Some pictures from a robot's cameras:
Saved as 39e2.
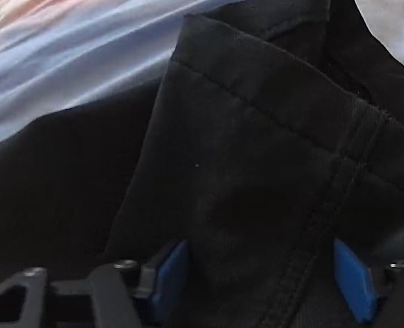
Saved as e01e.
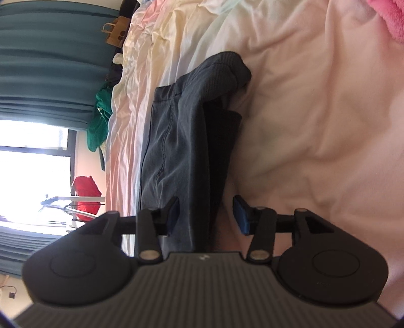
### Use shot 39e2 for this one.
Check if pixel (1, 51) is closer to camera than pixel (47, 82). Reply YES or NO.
NO

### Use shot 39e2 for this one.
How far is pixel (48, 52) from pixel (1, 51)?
63 mm

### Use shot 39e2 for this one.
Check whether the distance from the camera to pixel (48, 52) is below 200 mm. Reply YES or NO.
NO

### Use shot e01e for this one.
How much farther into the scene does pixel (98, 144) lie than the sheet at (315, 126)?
1391 mm

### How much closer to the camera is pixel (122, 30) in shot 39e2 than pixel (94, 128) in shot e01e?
1196 mm

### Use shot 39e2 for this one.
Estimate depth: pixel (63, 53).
273 mm

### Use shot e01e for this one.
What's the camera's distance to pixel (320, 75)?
106 mm

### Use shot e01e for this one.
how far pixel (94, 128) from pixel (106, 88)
399 mm

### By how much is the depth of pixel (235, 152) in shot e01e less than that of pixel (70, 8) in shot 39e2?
145 mm

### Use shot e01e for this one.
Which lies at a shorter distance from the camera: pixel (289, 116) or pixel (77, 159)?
Pixel (289, 116)

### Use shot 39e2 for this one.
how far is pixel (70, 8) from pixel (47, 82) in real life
99 mm

